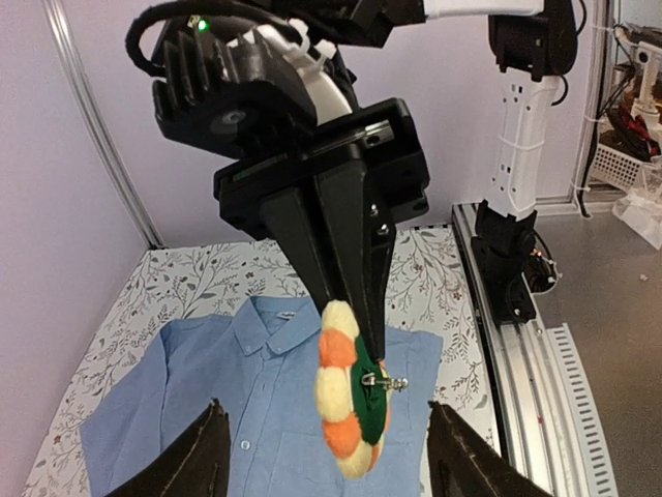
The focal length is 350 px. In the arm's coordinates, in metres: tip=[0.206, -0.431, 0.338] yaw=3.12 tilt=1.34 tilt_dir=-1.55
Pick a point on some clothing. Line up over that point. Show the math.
Clothing: at (253, 359)
Going straight down, the gripper lands at: (330, 425)
Error right in the image ≈ -0.166 m
Error up in the image ≈ 0.236 m
Image right, in the arm's axes = (cos(yaw), sin(yaw)) = (cos(3.12), sin(3.12)) = (-1.000, 0.022)
Image up, in the arm's axes = (-sin(yaw), cos(yaw)) = (-0.022, -1.000)
Move = error right × image right + error up × image up = -0.166 × (-1.000, 0.022) + 0.236 × (-0.022, -1.000) = (0.161, -0.240) m
New position = tip + move = (0.206, -0.431) + (0.161, -0.240) = (0.367, -0.671) m
Length of the move = √(0.161² + (-0.240)²) = 0.289 m
Lined up before moving (within 0.02 m)? 0.289 ≥ 0.02, so no
